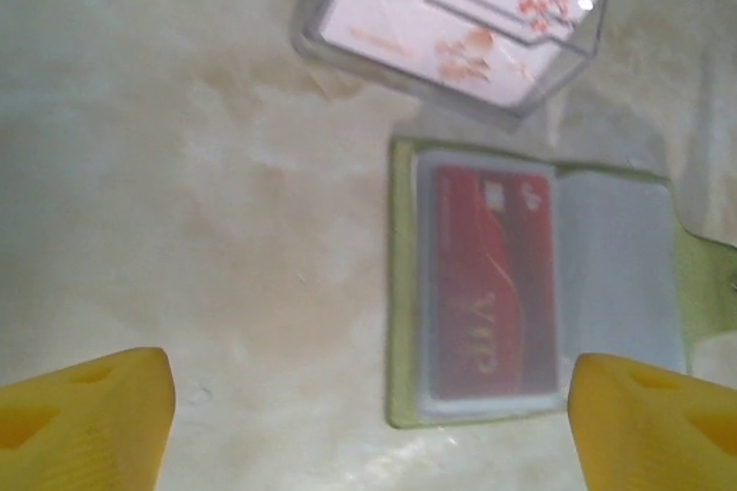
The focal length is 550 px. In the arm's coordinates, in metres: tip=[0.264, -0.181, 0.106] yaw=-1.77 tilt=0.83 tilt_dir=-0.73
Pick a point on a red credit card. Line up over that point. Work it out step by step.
Red credit card: pixel (492, 335)
Going straight down, the gripper lands at: (228, 345)
Gap right in the image ≈ 0.094 m
Gap up in the image ≈ 0.003 m
Image right, in the arm's axes = (cos(yaw), sin(yaw)) = (cos(-1.77), sin(-1.77)) = (-0.198, -0.980)
Image up, in the arm's axes = (-sin(yaw), cos(yaw)) = (0.980, -0.198)
Move = gap right × image right + gap up × image up = 0.094 × (-0.198, -0.980) + 0.003 × (0.980, -0.198) = (-0.016, -0.093) m
Target = tip + move = (0.264, -0.181) + (-0.016, -0.093) = (0.248, -0.274) m
Length of the move = √((-0.016)² + (-0.093)²) = 0.094 m
Lined up before the move (within 0.02 m)? 0.094 ≥ 0.02, so no
